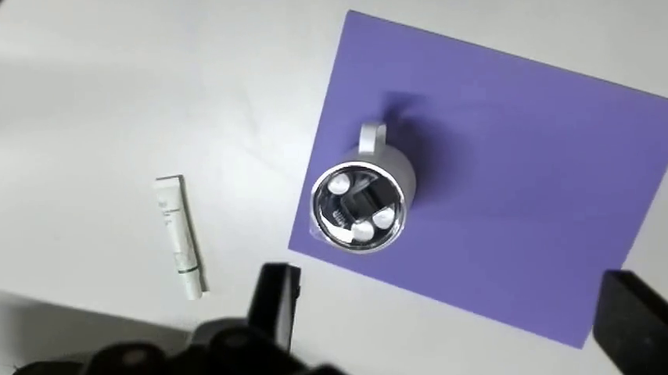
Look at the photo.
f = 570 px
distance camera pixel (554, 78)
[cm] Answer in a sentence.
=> The camera's distance to pixel (554, 78) comes out to 53.2cm.
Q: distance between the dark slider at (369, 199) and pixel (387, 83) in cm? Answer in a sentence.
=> The distance from the dark slider at (369, 199) to pixel (387, 83) is 13.1cm.
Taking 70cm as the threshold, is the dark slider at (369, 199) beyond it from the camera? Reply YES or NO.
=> NO
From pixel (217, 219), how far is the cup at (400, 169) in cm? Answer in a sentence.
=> The segment joining pixel (217, 219) and the cup at (400, 169) has a length of 23.6cm.
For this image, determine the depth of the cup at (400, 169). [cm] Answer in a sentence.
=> The estimated depth of the cup at (400, 169) from the camera is 52.3cm.
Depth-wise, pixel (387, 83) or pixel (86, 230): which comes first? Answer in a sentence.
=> From the camera's viewpoint, the closer of pixel (387, 83) and pixel (86, 230) is pixel (387, 83).
